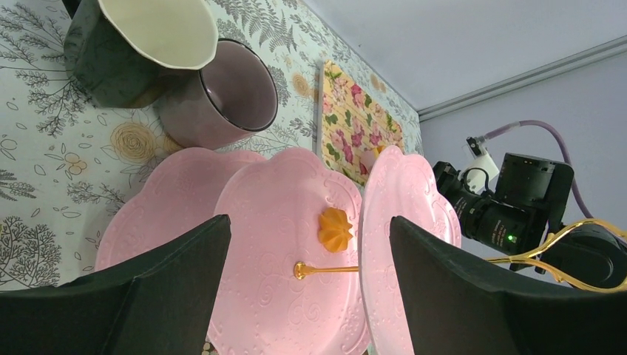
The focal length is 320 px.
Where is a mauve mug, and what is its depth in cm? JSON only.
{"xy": [203, 112], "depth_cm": 27.0}
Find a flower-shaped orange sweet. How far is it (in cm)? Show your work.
Pixel: (333, 234)
Edge pixels: (335, 208), (335, 252)
Span in pixels = 252 - 208 = 44 px
Actual span ≈ 4.1 cm
Depth = focal length · actual span / span in pixels = 320 · 4.1 / 44 = 29.8 cm
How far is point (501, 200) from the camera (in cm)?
38.5
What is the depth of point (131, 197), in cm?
27.7
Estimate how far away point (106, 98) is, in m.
0.24
